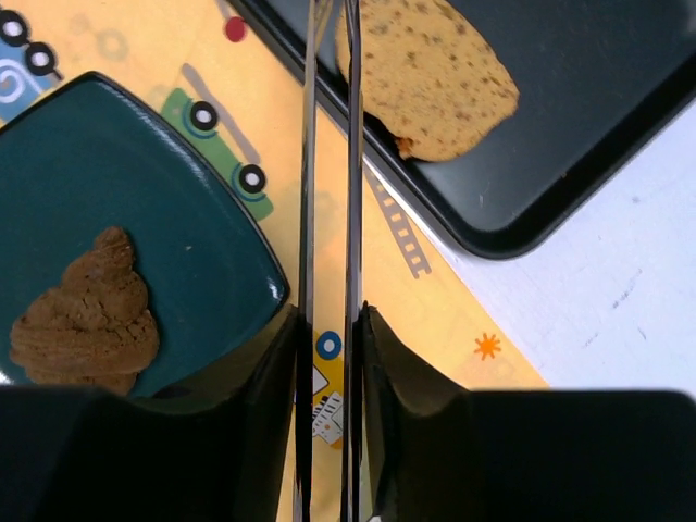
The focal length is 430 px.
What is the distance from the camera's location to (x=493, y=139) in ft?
0.897

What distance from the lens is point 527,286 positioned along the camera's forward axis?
0.954 feet

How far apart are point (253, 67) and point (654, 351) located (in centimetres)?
33.7

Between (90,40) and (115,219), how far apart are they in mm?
105

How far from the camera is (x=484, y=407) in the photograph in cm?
3.3

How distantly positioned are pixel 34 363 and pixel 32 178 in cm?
10.5

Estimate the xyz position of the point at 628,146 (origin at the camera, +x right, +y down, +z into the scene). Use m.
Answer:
(0.174, -0.075, 0.262)

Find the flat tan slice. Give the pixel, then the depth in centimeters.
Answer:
(430, 71), 24.2 centimeters

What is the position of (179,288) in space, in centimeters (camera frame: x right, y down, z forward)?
(-10.3, 1.3, 25.9)

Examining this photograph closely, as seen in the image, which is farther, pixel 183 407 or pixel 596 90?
pixel 596 90

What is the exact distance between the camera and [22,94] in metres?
0.247

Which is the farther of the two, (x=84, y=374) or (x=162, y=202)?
(x=162, y=202)

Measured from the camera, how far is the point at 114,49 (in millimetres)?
248

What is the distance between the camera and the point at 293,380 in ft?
0.431

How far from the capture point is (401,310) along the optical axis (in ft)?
0.934

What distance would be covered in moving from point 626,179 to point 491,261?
0.355 feet

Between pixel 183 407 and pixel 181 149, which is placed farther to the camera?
pixel 181 149

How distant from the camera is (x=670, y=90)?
0.877ft
